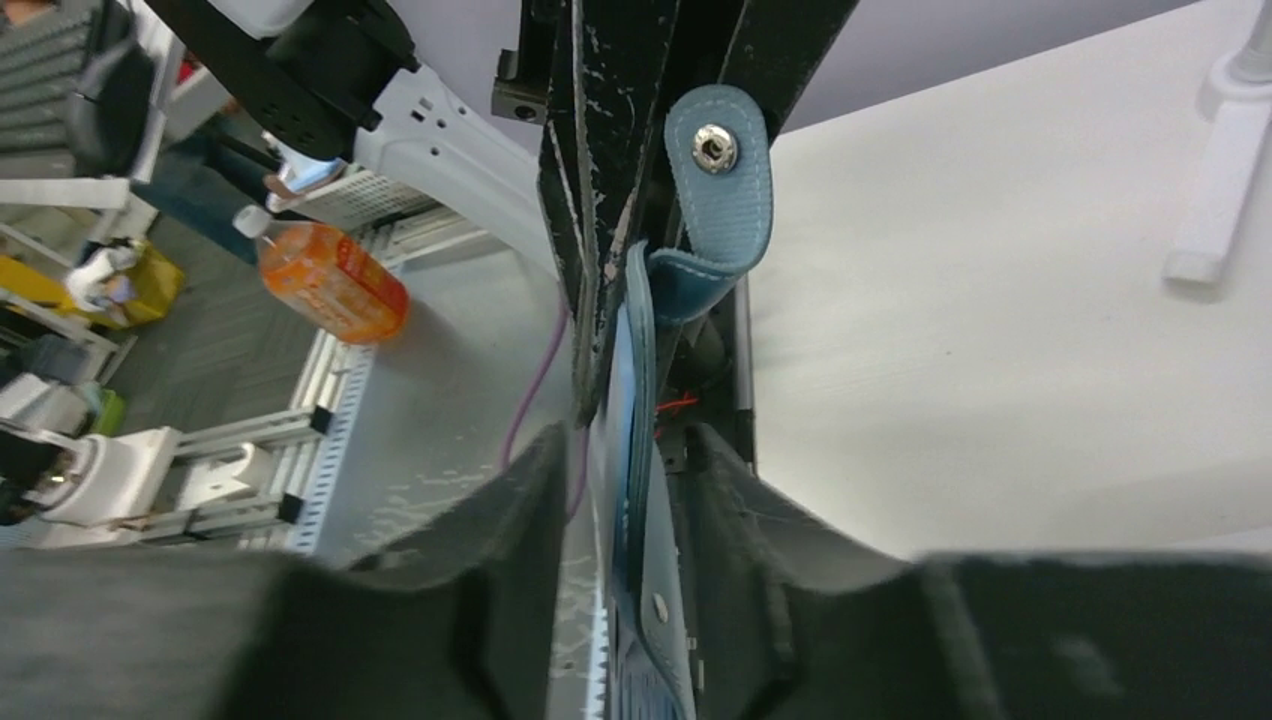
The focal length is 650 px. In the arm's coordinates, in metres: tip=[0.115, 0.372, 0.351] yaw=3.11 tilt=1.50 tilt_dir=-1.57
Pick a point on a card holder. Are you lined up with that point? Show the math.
Card holder: at (639, 383)
Going straight down, the gripper lands at: (854, 669)
Gap right in the image ≈ 0.015 m, ignoring height (the point only appears left of the landing spot because of the viewpoint)
Gap up in the image ≈ -0.006 m, ignoring height (the point only appears above the landing spot because of the viewpoint)
Image right, in the arm's axes = (cos(yaw), sin(yaw)) = (cos(3.11), sin(3.11)) = (-1.000, 0.032)
Image up, in the arm's axes = (-sin(yaw), cos(yaw)) = (-0.032, -1.000)
Move = gap right × image right + gap up × image up = 0.015 × (-1.000, 0.032) + (-0.006) × (-0.032, -1.000) = (-0.015, 0.006) m
New position = tip + move = (0.115, 0.372) + (-0.015, 0.006) = (0.100, 0.378) m
Length of the move = √((-0.015)² + 0.006²) = 0.016 m
Lined up (within 0.02 m)? 0.016 < 0.02, so yes
